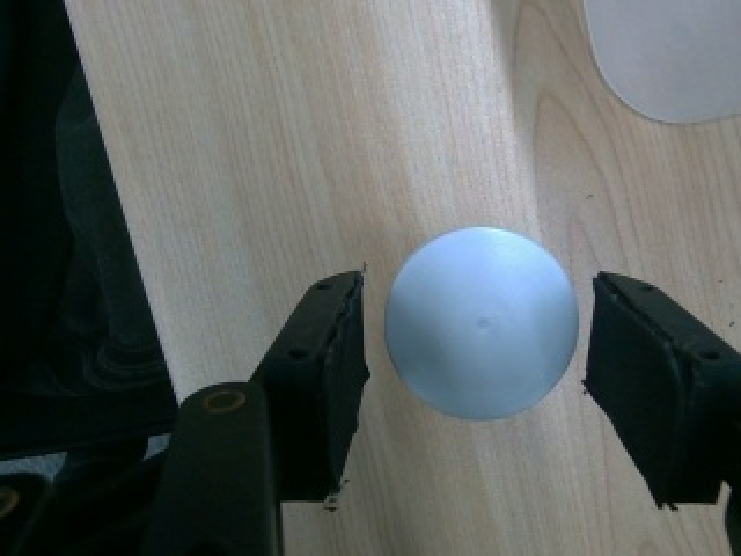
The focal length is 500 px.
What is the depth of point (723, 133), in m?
0.154
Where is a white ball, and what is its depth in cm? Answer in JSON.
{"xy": [480, 318], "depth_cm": 8.9}
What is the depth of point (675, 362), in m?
0.073
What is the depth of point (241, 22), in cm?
14.7
